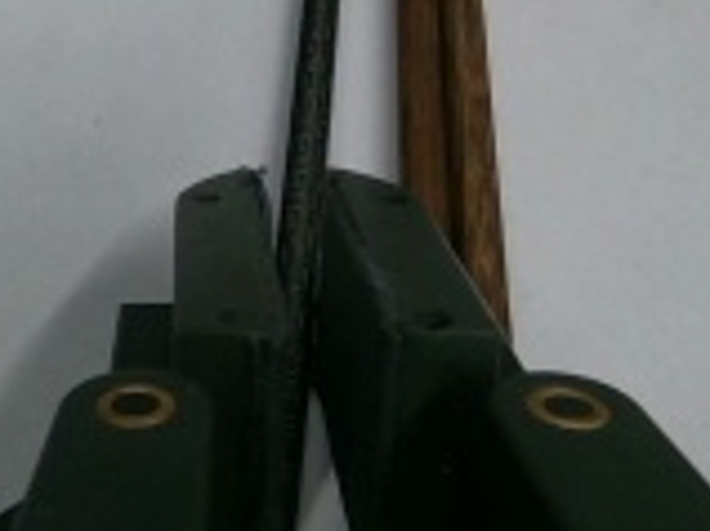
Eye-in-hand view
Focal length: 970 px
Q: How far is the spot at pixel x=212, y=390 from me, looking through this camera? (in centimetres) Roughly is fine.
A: about 8 cm
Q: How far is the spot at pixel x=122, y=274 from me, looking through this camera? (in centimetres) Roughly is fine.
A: about 11 cm
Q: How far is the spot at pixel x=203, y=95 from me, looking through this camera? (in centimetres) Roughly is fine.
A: about 13 cm
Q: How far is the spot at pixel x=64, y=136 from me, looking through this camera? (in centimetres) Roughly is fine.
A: about 12 cm
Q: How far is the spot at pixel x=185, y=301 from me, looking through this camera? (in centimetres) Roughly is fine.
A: about 8 cm
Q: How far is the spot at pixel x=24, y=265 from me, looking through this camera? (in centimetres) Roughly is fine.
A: about 11 cm
